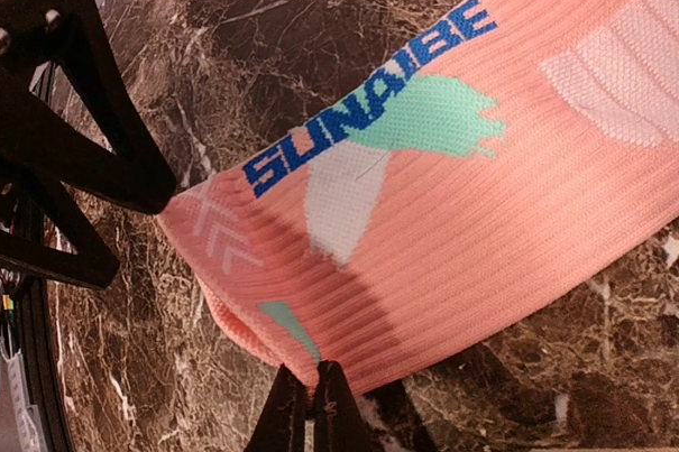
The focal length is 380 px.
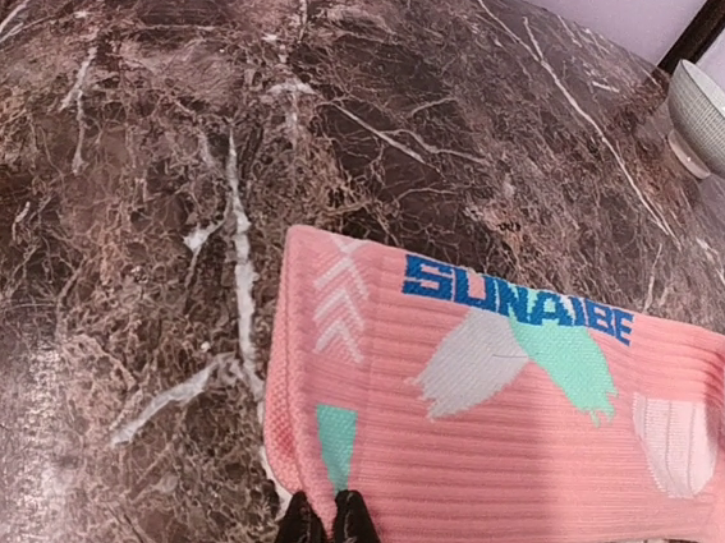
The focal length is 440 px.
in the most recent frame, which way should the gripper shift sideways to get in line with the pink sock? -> right
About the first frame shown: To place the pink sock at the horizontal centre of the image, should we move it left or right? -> left
